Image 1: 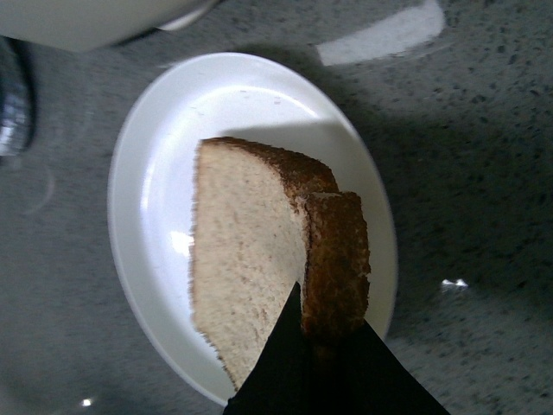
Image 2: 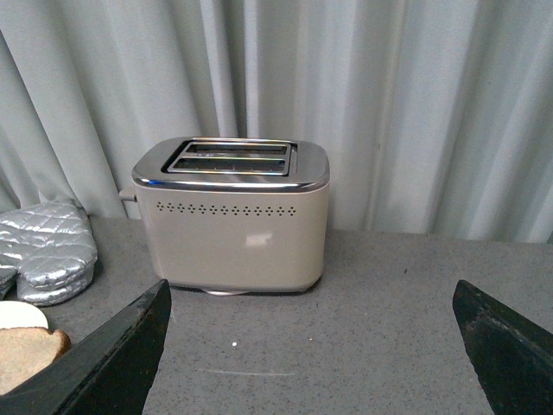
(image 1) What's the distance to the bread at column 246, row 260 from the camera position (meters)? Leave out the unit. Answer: 0.152
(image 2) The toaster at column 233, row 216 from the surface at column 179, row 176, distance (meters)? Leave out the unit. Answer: 0.079
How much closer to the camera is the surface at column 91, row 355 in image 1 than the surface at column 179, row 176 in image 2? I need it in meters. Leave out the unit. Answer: 0.081
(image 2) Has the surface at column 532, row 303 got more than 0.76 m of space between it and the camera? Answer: no
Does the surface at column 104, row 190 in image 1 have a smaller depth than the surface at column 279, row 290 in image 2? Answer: yes
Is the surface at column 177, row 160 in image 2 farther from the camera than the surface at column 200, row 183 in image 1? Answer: yes
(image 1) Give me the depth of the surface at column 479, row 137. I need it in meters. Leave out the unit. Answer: 0.134
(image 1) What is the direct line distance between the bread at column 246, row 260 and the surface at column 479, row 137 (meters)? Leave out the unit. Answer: 0.107
